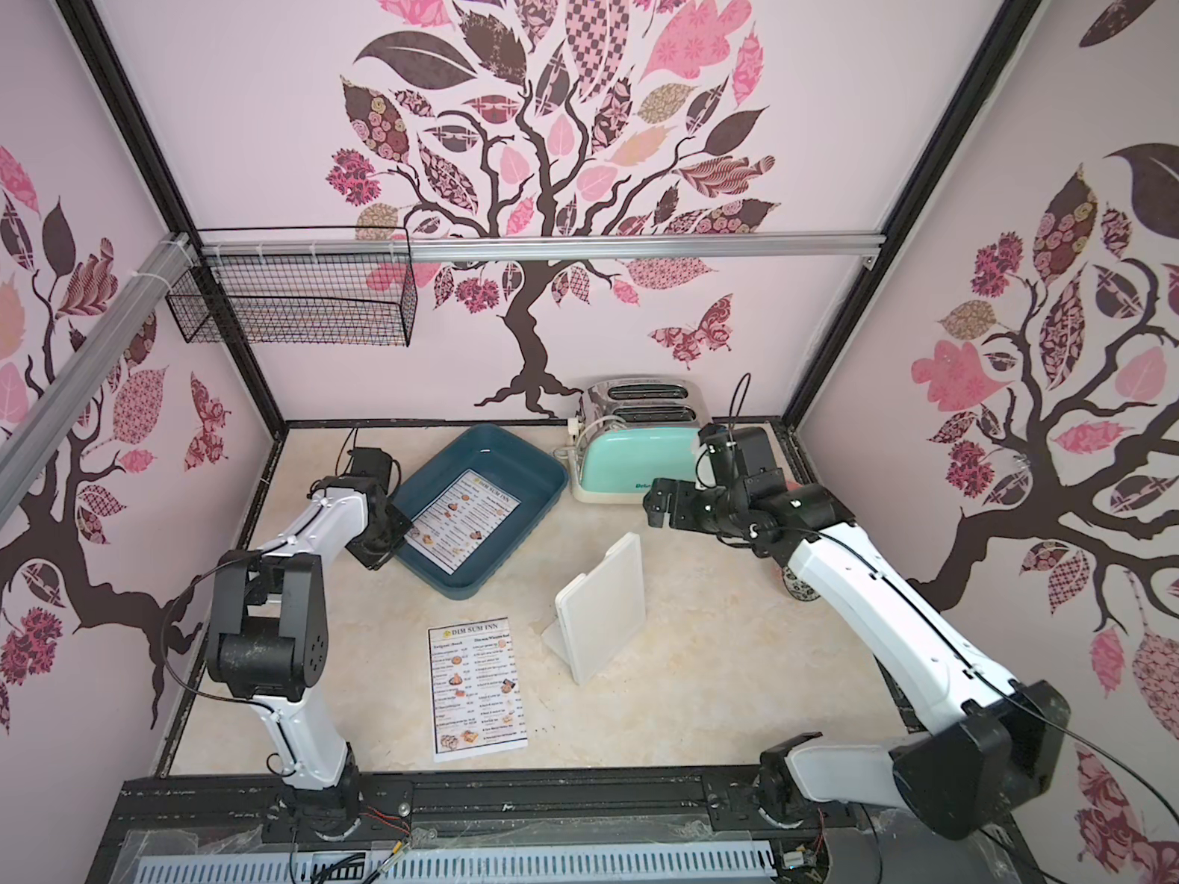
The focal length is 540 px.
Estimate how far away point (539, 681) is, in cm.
87.0
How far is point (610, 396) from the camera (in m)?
1.036
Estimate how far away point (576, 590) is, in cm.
74.4
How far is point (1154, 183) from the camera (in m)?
0.572
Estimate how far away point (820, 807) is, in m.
0.698
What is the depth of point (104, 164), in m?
0.781
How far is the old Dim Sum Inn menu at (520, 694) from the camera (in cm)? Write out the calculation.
Endpoints: (512, 634), (527, 754)
Actual span ≈ 18.1 cm
Apparent span = sqrt((527 - 512)^2 + (754 - 634)^2) = 121 px
Depth = focal length * actual span / apparent span = 540 * 18.1 / 121 = 80.8 cm
